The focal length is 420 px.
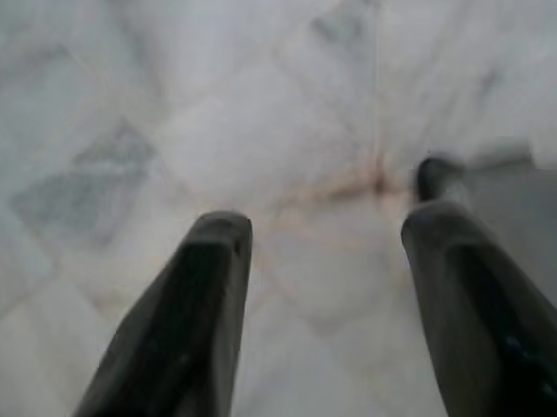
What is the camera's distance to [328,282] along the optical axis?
62.8cm

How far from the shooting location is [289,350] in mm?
649

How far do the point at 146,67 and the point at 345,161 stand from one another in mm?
330

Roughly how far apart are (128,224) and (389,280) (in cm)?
40.9

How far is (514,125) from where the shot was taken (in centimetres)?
56.5

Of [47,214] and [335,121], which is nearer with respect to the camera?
[335,121]

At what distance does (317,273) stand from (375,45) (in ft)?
1.112

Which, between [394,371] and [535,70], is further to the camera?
[394,371]

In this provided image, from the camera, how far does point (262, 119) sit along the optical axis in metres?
0.616

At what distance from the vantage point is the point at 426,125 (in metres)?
0.582

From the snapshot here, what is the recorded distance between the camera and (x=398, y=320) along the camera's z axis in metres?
0.621

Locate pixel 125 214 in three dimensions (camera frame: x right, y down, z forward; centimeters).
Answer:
(-23.8, 0.9, 66.7)

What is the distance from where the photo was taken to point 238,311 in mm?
85

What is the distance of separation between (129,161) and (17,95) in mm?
221

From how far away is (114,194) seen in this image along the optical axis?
26.23 inches

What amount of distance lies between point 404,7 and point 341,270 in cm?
38.6

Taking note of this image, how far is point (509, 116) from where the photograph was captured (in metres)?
0.565

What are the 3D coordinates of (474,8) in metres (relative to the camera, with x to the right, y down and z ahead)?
(0.270, -0.275, 0.557)

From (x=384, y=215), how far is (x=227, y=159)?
246 millimetres

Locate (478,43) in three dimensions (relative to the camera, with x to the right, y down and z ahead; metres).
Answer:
(0.277, -0.228, 0.561)

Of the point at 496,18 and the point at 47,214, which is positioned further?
the point at 47,214
